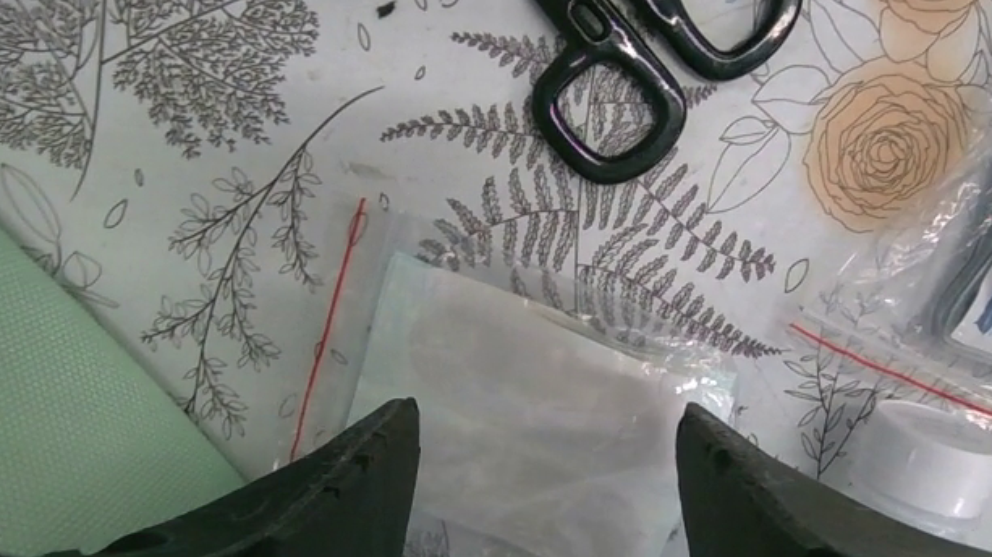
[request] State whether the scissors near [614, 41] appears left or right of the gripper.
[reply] Should be right.
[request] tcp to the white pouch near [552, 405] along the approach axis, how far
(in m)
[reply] Estimated 0.021 m.
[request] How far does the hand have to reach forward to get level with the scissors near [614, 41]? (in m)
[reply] 0.068 m more.
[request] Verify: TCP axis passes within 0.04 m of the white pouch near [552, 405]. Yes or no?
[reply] Yes.
